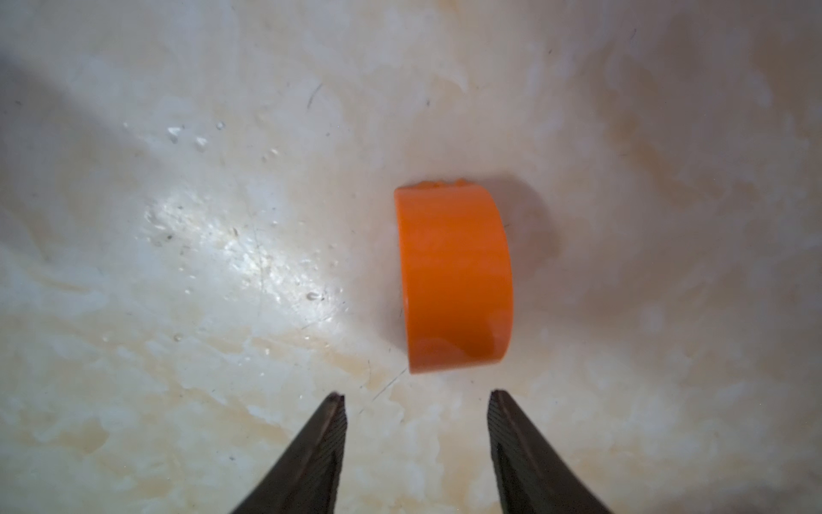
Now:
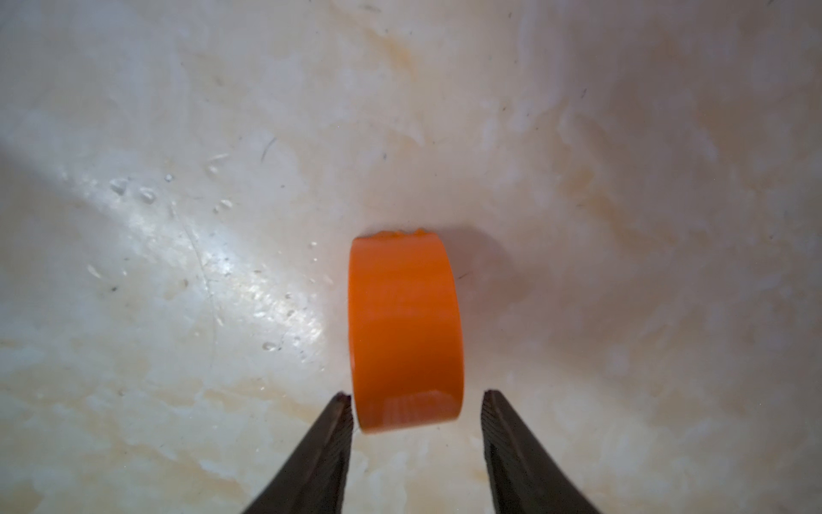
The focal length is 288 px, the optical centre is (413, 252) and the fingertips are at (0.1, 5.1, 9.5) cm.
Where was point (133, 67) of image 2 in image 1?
[187, 13]
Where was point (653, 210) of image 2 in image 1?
[699, 160]
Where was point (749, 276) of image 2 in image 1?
[796, 232]
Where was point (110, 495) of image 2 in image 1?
[167, 435]
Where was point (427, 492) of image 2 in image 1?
[458, 444]
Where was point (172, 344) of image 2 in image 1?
[223, 292]
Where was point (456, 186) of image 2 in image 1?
[498, 135]
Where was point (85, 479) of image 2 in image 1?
[146, 419]
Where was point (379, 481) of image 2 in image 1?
[415, 431]
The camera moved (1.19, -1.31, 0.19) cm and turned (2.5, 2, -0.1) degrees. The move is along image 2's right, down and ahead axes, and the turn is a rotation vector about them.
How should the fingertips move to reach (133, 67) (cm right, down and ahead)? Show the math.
In image 1: (187, 13)
Lens distortion: small
With the camera's turn undone = (187, 13) rotated by (-2.5, -2, 0.1) degrees = (179, 27)
Parallax in x = 179 - 133 = 46 px
Pixels from centre = 179 - 413 = -234 px
Depth = (focal length × move right - pixels from centre × move ahead) / parallax = (288 × 1.19 - (-234) × 0.19) / 46 = (342.72 - (-44.46)) / 46 = 387.18 / 46 = 8.4 cm
Right of the camera ≈ -8.2 cm
Down from the camera ≈ -5.1 cm
From the fingertips = (right, down, depth) - fingertips = (-8.2, -5.1, 8.4) - (0.1, 5.1, 9.5) = (-8.3, -10.2, -1.1) cm
Is that point where the fingertips would close? no
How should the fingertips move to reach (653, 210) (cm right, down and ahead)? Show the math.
In image 1: (699, 160)
Lens distortion: small, but non-square pixels can throw off triangulation
Depth ≈ 12.3 cm
Right of the camera = (x - centre x) × depth / focal length = (653 - 413) × 12.3 / 288 = 10.2 cm
Down from the camera = (y - centre y) × depth / focal length = (210 - 252) × 12.3 / 288 = -1.8 cm
From the fingertips = (right, down, depth) - fingertips = (10.2, -1.8, 12.3) - (0.1, 5.1, 9.5) = (10.1, -6.9, 2.8) cm
Is that point where the fingertips would close? no
